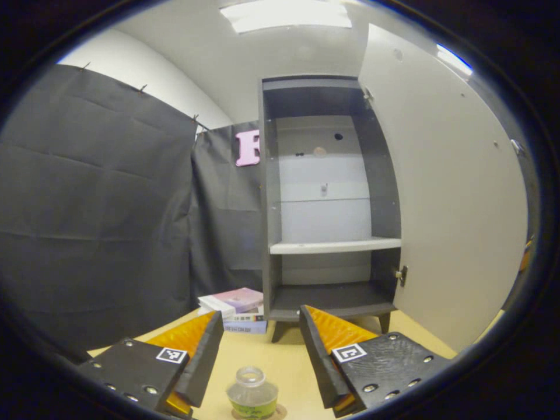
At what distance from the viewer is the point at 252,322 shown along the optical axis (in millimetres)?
540

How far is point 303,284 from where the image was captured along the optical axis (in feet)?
2.308

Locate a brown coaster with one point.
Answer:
(280, 413)

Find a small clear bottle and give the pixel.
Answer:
(252, 392)

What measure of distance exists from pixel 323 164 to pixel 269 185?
359 millimetres

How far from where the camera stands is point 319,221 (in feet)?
2.421

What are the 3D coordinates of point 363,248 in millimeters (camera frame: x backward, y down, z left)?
(-430, 107, -212)

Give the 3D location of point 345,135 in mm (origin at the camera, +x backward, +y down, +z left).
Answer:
(-774, -393, -317)

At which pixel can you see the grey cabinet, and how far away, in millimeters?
(328, 199), 745 millimeters

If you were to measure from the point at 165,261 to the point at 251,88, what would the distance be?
252.5 cm

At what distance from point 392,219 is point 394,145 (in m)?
0.247

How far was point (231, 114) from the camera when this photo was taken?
258.0 centimetres

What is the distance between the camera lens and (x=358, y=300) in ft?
1.613

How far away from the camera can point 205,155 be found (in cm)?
124.3

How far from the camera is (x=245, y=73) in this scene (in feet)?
5.642

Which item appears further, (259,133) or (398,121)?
(259,133)

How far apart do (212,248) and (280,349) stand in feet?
2.681

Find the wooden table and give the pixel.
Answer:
(284, 356)

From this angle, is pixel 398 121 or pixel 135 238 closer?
pixel 398 121

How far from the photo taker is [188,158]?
1189mm

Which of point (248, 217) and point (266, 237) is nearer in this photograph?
point (266, 237)
